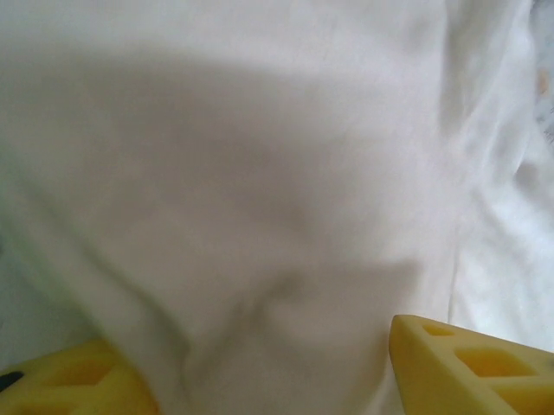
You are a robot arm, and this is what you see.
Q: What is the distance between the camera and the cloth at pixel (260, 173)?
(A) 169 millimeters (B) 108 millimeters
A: B
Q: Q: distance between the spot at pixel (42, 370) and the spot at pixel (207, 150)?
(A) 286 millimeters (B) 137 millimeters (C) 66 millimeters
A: C
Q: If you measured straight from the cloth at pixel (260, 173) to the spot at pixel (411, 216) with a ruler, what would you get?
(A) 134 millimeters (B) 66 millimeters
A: B
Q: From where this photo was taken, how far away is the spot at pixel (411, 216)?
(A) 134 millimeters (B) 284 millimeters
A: A
